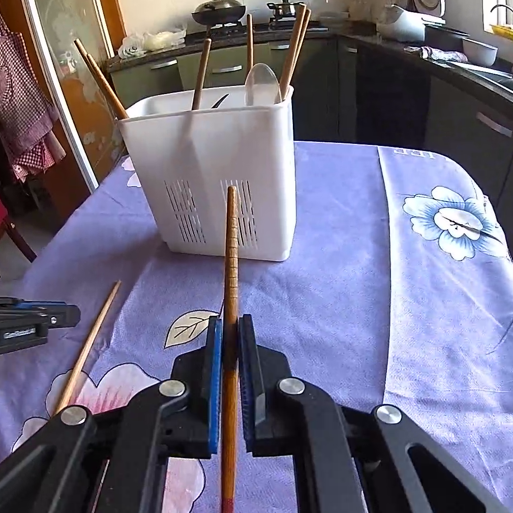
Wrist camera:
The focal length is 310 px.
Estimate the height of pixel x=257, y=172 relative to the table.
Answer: roughly 10.3 centimetres
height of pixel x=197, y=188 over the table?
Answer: roughly 8.6 centimetres
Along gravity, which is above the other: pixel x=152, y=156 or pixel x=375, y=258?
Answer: pixel x=152, y=156
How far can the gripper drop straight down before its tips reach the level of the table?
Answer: roughly 10.7 centimetres
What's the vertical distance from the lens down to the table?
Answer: roughly 22.2 centimetres
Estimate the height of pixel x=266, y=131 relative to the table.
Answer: roughly 13.7 centimetres
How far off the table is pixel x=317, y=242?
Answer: roughly 0.0 centimetres
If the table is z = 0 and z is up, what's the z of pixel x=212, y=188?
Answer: roughly 8.6 centimetres
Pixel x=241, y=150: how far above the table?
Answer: roughly 12.2 centimetres
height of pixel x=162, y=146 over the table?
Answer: roughly 12.8 centimetres
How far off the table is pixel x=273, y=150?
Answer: roughly 12.2 centimetres
